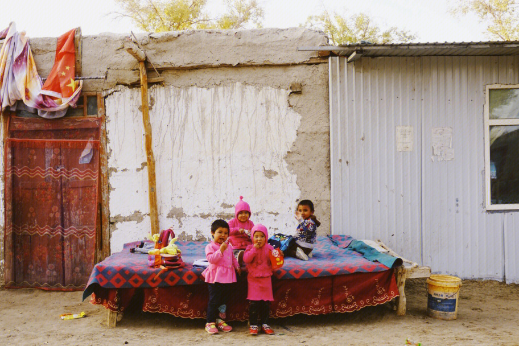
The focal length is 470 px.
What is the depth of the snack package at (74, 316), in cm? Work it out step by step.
Endpoints: (59, 317), (86, 314)
Physical size ≈ 28.7 cm
Apparent size = √((86 - 59)² + (317 - 314)²) = 27 px
Distance = focal length × physical size / apparent size = 470 × 28.7 / 27 = 499.6 cm
